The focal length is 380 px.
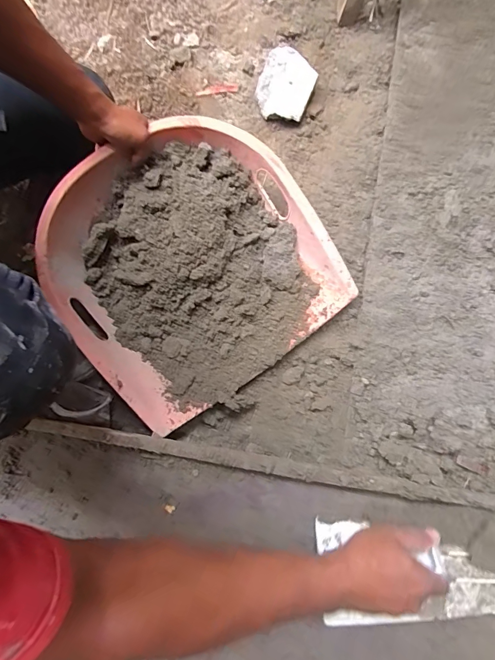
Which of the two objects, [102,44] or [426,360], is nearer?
[426,360]

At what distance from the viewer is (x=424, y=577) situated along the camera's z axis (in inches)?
15.21

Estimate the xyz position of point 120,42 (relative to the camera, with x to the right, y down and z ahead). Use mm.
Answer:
(-266, -600, 785)

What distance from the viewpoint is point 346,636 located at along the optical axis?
18.72 inches

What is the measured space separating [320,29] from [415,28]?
0.181 meters

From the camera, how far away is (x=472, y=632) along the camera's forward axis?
0.458 meters

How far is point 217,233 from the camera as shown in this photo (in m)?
0.592

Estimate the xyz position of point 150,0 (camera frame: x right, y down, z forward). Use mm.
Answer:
(-210, -716, 816)

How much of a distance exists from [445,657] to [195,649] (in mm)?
349

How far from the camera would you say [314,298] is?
0.608 metres

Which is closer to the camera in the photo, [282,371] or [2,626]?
[2,626]

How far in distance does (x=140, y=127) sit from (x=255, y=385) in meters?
0.437

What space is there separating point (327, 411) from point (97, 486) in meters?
0.364

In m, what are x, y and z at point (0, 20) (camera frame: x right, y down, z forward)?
(-0.280, -0.352, 0.427)

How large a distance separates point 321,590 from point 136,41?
0.999 m

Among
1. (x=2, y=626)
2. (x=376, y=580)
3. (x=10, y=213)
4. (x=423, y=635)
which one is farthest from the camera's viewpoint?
(x=10, y=213)

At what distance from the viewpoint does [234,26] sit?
78.3 centimetres

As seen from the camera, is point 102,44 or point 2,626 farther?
point 102,44

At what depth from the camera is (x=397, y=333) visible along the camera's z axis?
22.31 inches

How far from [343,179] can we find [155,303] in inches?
15.87

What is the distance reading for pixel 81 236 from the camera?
63.7cm

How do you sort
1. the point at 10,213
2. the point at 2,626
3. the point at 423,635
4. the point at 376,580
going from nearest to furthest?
the point at 2,626 < the point at 376,580 < the point at 423,635 < the point at 10,213

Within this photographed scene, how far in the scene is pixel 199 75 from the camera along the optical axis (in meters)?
0.764
